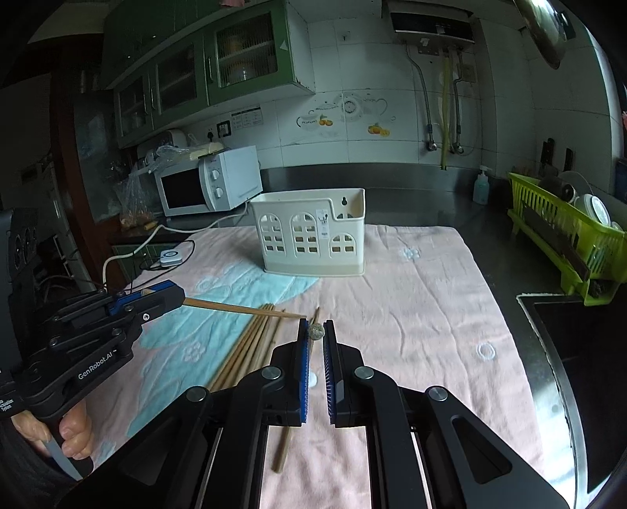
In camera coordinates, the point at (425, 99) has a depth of 791 millimeters.
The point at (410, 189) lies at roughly 1020 millimeters from the camera.
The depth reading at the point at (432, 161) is 949 millimeters.
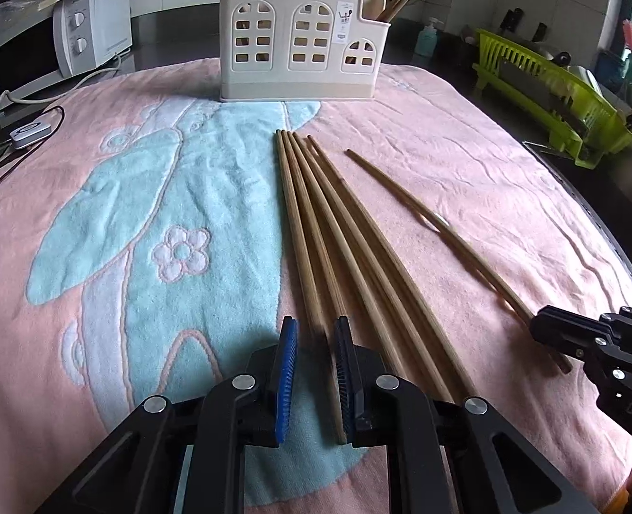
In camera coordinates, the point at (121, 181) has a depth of 187 millimeters.
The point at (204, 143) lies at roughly 226 millimeters from the camera.
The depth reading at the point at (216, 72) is 365 millimeters.
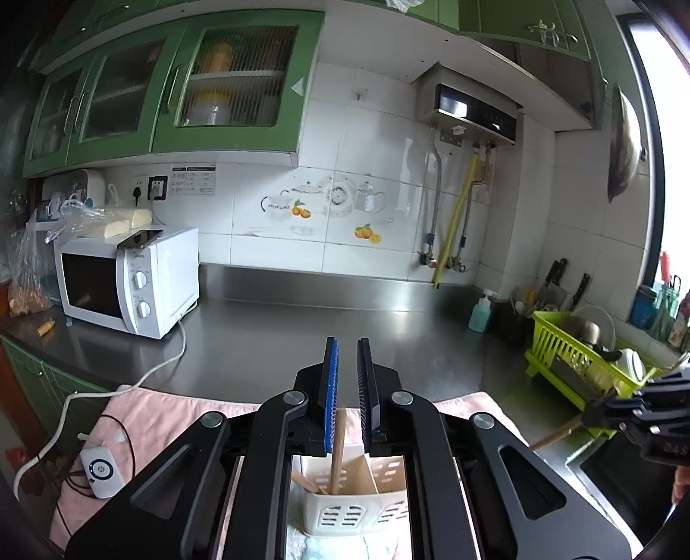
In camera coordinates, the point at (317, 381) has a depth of 94 millimeters.
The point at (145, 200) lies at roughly 737 millimeters from the camera.
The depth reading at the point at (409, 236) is 966 millimeters.
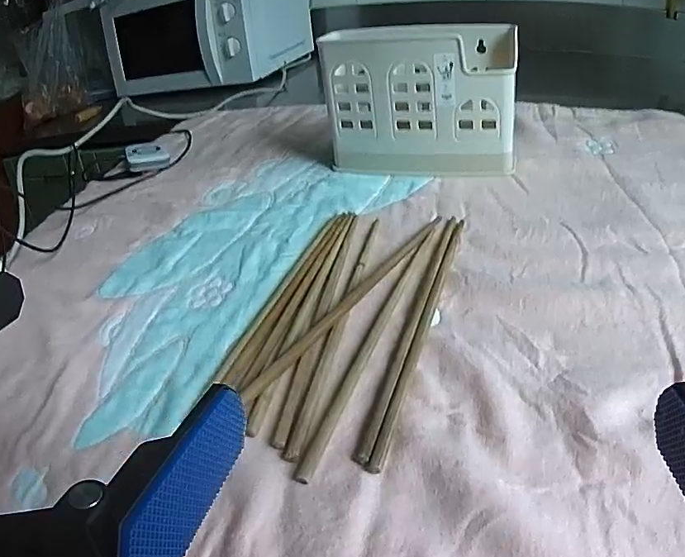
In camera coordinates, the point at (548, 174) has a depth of 470 millimeters.
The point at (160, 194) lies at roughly 569 millimeters from the camera.
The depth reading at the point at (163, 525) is 79 millimeters.
